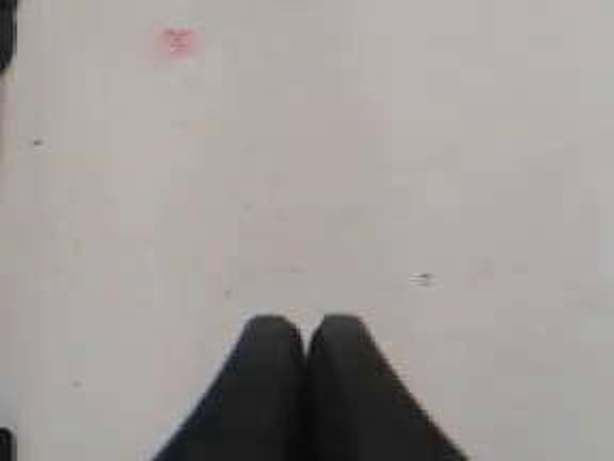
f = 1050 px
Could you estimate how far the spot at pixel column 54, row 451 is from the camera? 38.2cm
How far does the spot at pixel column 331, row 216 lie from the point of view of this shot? 35.9cm
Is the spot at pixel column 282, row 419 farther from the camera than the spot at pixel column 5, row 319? No
